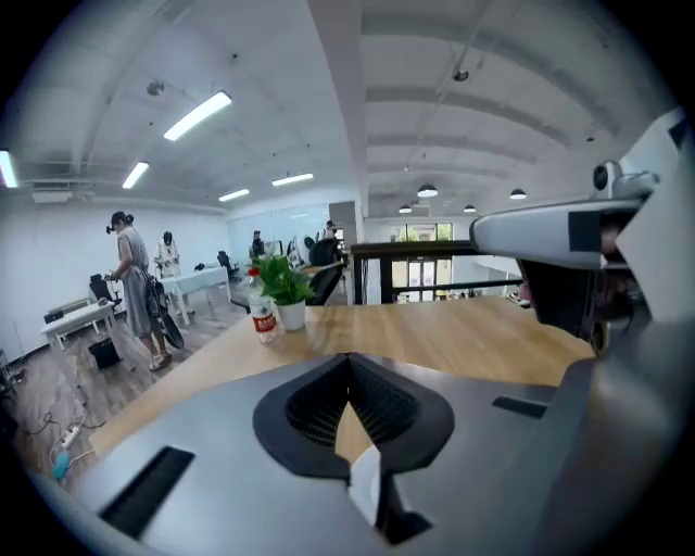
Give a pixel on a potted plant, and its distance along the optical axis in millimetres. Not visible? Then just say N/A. (285, 292), 491 mm
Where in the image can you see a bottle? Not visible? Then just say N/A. (262, 318)
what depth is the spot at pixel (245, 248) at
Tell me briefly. Roughly 5310 mm from the viewpoint.
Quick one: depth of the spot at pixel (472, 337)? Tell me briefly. It's 385 mm away.
